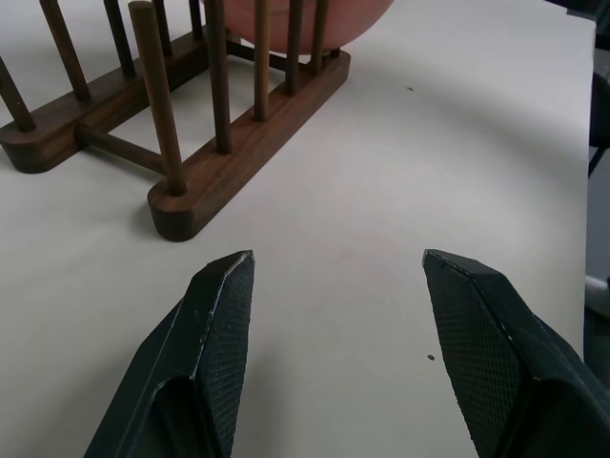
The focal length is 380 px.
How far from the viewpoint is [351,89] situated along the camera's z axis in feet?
0.992

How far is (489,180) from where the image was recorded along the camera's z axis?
0.236m

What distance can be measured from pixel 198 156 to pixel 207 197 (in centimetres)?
2.9

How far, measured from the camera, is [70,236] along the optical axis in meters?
0.177

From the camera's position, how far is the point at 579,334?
0.166 meters

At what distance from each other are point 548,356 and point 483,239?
0.151 metres

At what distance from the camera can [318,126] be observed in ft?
0.858

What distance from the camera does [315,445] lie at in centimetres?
12.2

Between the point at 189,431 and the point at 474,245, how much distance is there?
0.173 m

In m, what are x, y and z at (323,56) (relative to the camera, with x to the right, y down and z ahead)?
(0.014, -0.135, 0.292)

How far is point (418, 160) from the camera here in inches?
9.58

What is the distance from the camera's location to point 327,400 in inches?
5.23

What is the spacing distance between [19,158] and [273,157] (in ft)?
0.449

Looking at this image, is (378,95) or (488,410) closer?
(488,410)

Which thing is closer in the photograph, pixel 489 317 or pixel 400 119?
pixel 489 317

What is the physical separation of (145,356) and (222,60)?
142 millimetres

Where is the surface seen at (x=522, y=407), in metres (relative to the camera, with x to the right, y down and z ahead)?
(0.035, 0.029, 0.061)

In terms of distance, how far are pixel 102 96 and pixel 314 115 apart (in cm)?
13.7

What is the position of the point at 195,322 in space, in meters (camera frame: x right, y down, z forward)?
(-0.020, 0.017, 0.068)

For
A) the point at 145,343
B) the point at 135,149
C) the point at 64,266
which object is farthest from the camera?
the point at 135,149

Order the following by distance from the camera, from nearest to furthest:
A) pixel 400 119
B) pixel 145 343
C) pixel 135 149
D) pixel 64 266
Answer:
pixel 145 343
pixel 64 266
pixel 135 149
pixel 400 119

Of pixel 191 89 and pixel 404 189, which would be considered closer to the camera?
pixel 404 189

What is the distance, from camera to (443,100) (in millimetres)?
303
